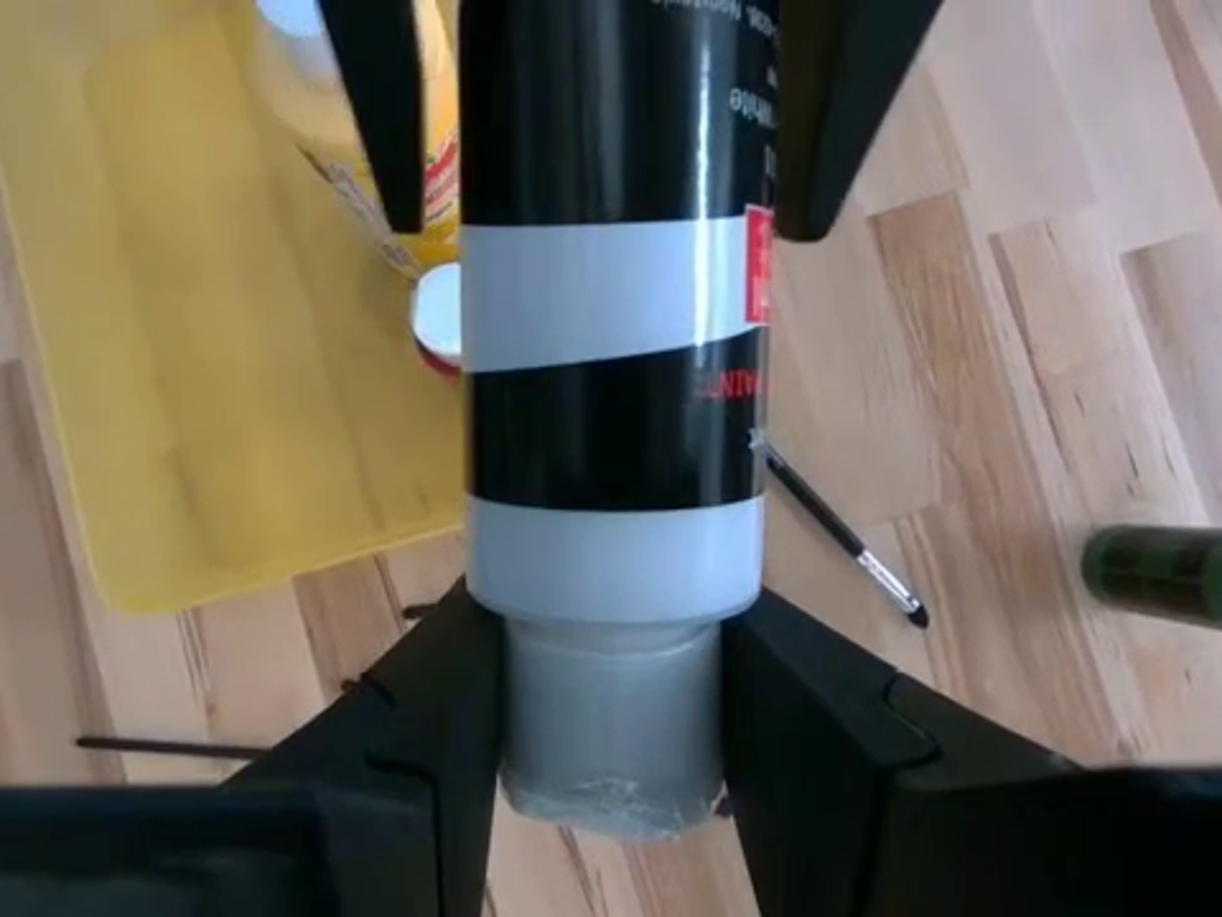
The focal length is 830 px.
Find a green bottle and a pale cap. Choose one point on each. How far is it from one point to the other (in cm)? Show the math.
Green bottle: at (1205, 579), depth ≈ 25.9 cm
Pale cap: at (612, 742), depth ≈ 8.5 cm
Gap across the image ≈ 20.6 cm
Depth gap = 25.9 − 8.5 = 17.4 cm
Total distance = √(gap across the image² + depth gap²) = √(20.6² + 17.4²) = 27.0 cm
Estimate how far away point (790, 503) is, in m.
0.33
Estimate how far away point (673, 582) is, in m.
0.08
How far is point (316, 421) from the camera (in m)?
0.34
